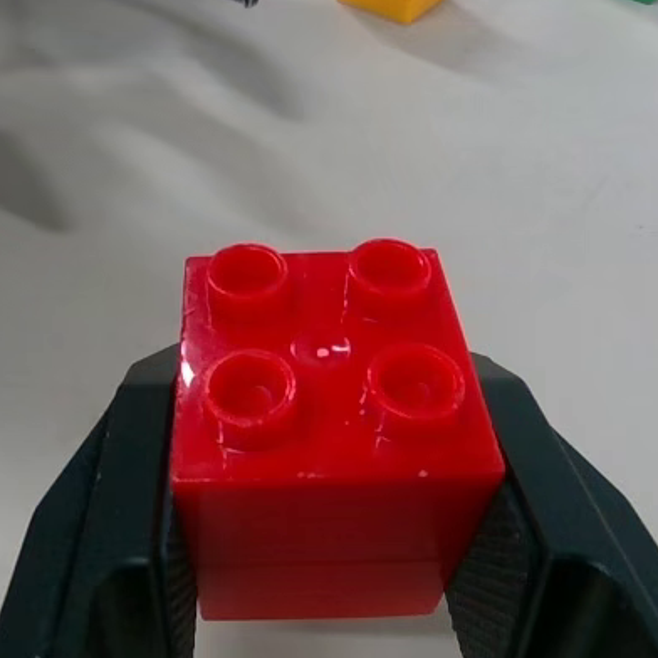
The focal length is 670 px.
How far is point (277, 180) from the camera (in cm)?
17.2
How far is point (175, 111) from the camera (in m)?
0.190
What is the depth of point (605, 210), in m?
0.168
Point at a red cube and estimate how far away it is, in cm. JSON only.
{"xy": [338, 465], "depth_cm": 6.3}
